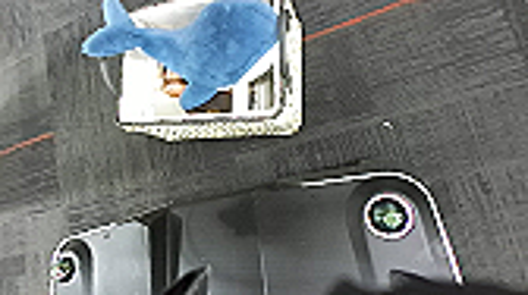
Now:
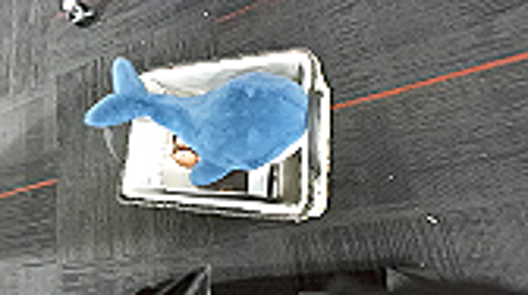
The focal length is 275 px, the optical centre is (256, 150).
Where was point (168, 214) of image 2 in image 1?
[161, 149]
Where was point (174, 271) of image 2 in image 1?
[172, 197]
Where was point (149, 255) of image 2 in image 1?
[147, 187]
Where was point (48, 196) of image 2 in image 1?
[46, 148]
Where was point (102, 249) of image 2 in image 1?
[103, 188]
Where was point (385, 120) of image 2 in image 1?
[348, 46]
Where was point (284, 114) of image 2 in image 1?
[256, 25]
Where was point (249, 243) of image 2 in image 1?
[236, 164]
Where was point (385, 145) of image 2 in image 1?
[349, 67]
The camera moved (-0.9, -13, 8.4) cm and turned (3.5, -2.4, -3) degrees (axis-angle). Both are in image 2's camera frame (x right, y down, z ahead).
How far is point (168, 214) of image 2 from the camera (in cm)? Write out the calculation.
In image 1: (161, 149)
Lens distortion: small
Without the rotation = (161, 149) rotated by (-3.5, 2.4, 3) degrees = (173, 161)
Parallax in y = 161 - 214 = -53 px
Pixels from centre = 161 - 150 = 11 px
Depth = (focal length × move down - pixels from centre × move ahead) / parallax = (275 × (-13) - 11 × 8.4) / (-53) = (-3575 - 92.4) / (-53) = -3667.4 / (-53) = 69.2 cm
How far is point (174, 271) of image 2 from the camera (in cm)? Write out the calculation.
In image 1: (172, 197)
Lens distortion: small
Without the rotation = (172, 197) rotated by (-3.5, 2.4, 3) degrees = (181, 210)
Parallax in y = 210 - 271 = -61 px
Pixels from centre = 210 - 150 = 60 px
Depth = (focal length × move down - pixels from centre × move ahead) / parallax = (275 × (-13) - 60 × 8.4) / (-61) = (-3575 - 504) / (-61) = -4079 / (-61) = 66.9 cm
